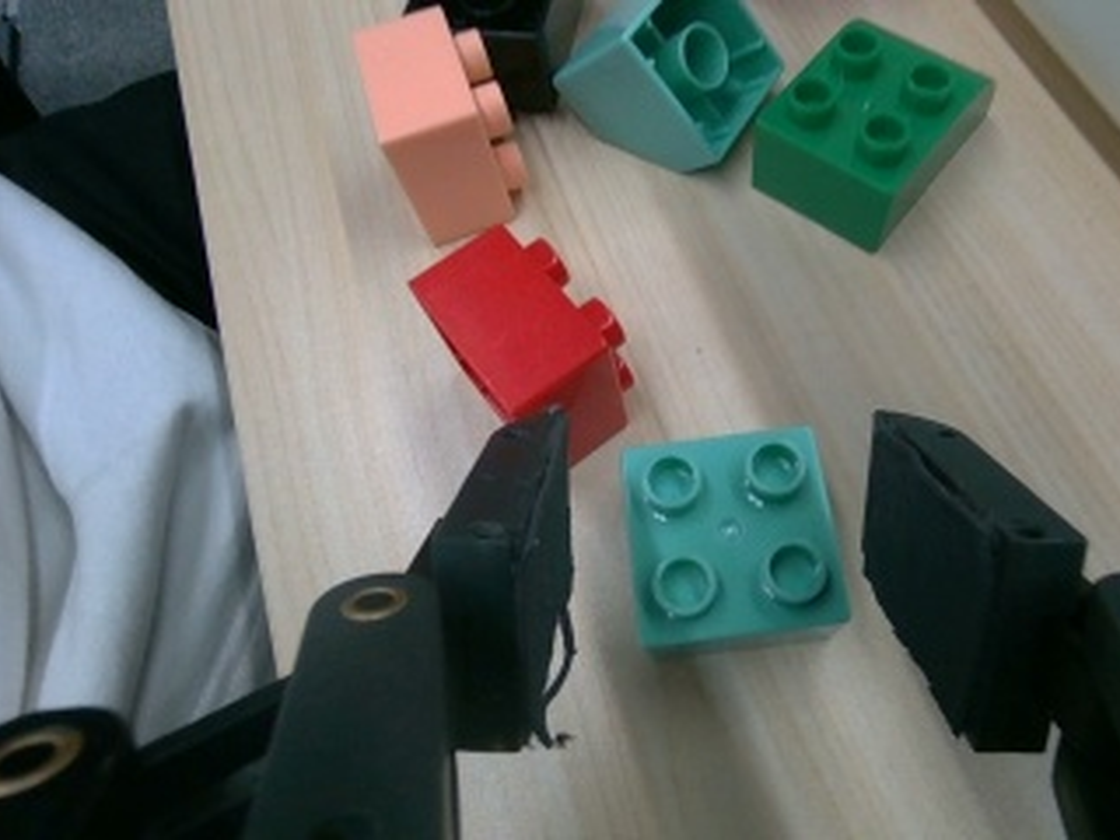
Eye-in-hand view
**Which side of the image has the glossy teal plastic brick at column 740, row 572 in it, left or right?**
right

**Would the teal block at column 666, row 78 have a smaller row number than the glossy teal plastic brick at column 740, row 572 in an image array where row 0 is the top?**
yes

